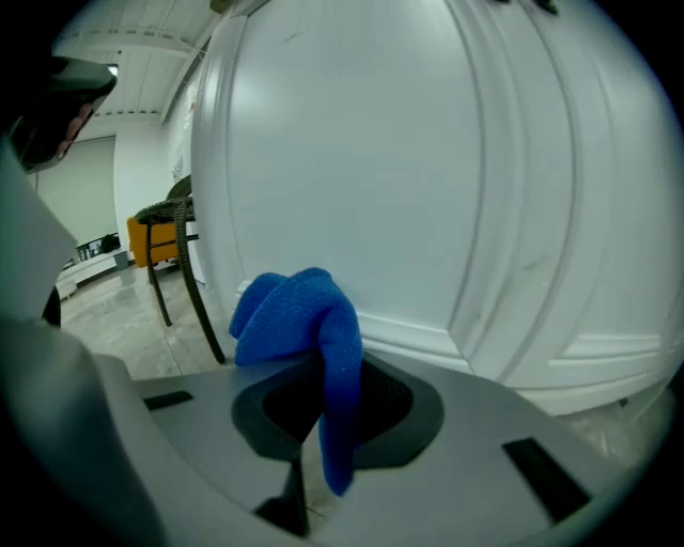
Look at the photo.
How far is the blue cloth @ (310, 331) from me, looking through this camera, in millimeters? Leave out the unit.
91

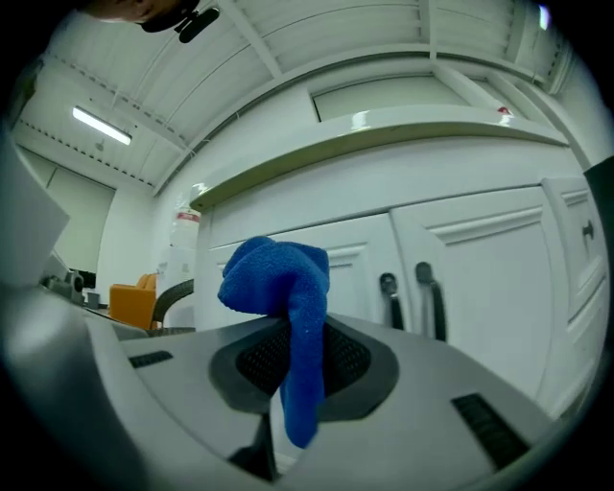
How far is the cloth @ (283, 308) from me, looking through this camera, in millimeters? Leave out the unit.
94

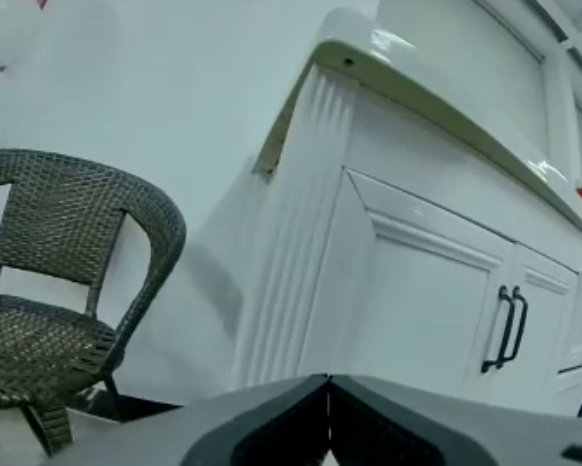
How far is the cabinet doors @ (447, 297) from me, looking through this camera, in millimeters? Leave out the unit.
264

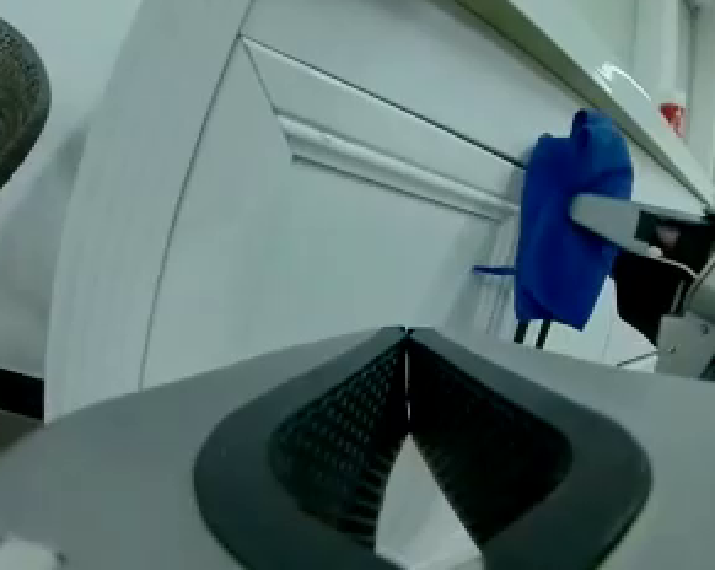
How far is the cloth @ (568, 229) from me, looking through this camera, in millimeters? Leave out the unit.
255

